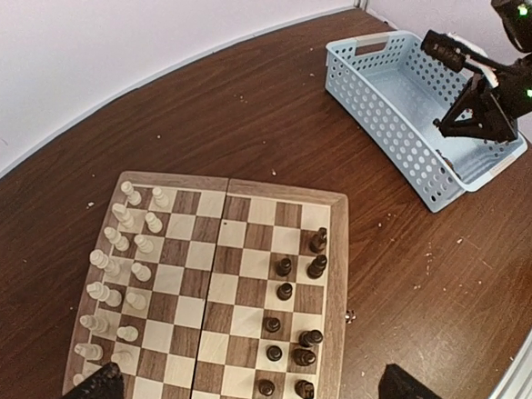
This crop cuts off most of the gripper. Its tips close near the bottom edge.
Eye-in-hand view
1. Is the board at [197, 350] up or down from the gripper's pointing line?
down
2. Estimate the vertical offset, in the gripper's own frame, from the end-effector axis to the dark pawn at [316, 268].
down: 6.8cm
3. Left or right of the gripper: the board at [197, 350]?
left
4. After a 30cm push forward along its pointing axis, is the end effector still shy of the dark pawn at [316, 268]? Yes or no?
no
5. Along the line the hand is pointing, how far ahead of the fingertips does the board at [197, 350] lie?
14.4cm
